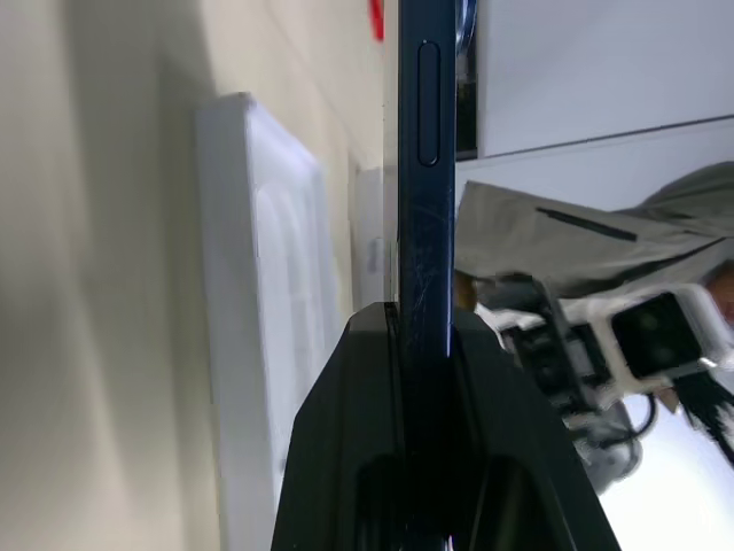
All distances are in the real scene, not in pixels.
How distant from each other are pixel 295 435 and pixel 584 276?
945 millimetres

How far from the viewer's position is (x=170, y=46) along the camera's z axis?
0.541 feet

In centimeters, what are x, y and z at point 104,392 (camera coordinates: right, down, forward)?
(-6.8, 2.9, 11.7)

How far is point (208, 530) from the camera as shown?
0.15 meters

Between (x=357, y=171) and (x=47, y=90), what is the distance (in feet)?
1.15

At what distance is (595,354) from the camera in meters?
0.25

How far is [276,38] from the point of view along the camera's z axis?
0.28 meters

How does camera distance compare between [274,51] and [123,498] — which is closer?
[123,498]

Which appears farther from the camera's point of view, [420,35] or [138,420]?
[138,420]

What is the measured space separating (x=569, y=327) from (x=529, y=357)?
2.8cm

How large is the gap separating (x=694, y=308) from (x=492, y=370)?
220 mm

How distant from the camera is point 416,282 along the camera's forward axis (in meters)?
0.07

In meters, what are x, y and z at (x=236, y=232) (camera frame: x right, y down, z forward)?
(-0.052, -0.019, 0.183)

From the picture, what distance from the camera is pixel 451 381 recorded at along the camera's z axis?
7.1 cm

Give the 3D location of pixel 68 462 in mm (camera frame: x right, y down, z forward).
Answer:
(-70, 43, 105)

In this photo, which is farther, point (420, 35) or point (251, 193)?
point (251, 193)

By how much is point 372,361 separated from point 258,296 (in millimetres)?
123

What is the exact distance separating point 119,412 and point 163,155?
0.09m

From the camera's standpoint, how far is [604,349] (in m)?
0.25

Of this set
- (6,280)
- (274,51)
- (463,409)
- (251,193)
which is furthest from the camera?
(274,51)

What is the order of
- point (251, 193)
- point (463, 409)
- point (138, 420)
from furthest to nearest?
point (251, 193) → point (138, 420) → point (463, 409)

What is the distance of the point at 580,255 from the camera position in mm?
907

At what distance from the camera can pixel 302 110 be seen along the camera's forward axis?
305 millimetres
